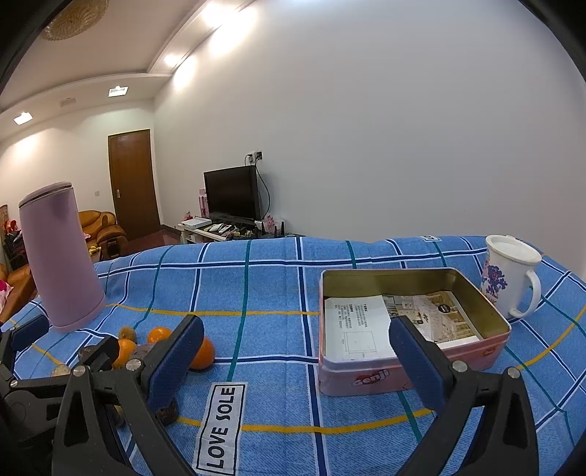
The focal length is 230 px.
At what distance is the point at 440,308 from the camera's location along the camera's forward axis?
0.26 meters

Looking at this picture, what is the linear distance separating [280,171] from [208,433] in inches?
66.31

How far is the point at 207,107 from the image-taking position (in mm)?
1973

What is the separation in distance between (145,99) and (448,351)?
5.09m

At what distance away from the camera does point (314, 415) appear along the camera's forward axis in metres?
0.14

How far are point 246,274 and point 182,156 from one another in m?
3.03

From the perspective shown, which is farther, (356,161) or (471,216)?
(356,161)

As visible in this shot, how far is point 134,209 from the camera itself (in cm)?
336.2

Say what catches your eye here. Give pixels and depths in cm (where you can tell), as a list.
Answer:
- white label (222,425): 13.4 cm
- mug (507,278)
- tin (378,376): 15.0 cm

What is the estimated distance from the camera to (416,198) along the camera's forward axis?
3.541 feet

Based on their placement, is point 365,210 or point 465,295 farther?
point 365,210

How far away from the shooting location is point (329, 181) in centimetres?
140.0

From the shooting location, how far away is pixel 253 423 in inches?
5.43

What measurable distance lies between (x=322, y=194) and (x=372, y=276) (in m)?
1.26

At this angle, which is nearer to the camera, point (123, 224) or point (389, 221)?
point (389, 221)

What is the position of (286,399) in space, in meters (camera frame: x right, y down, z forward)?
(-0.008, 0.124, 0.161)

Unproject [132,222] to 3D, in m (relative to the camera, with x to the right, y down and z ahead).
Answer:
(-3.048, -0.567, 3.382)

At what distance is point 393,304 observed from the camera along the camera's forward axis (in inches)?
10.90
